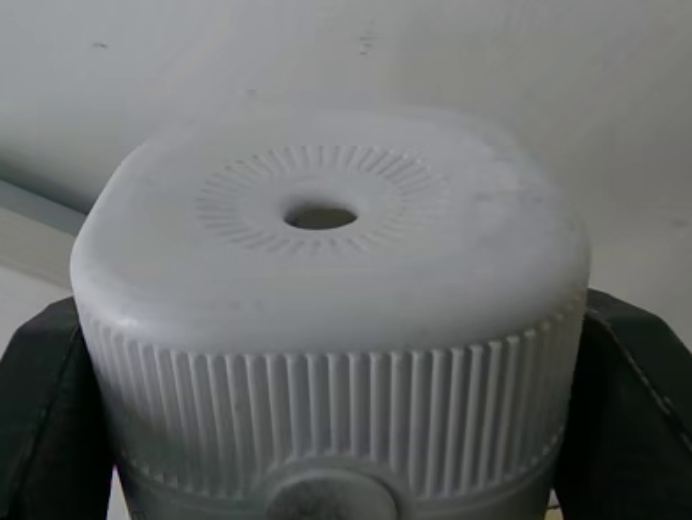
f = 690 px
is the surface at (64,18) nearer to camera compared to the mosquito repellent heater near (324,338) Nope
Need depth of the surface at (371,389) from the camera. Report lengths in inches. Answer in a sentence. The surface at (371,389) is at a depth of 2.5 inches.
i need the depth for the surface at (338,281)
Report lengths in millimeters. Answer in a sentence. The surface at (338,281) sits 66 millimeters from the camera.
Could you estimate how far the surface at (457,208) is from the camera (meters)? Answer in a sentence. From the lens, the surface at (457,208) is about 0.077 meters away.
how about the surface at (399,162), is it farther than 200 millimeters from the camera Nope
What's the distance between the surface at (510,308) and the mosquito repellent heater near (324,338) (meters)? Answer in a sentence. As the crow flies, the surface at (510,308) to the mosquito repellent heater near (324,338) is 0.018 meters.
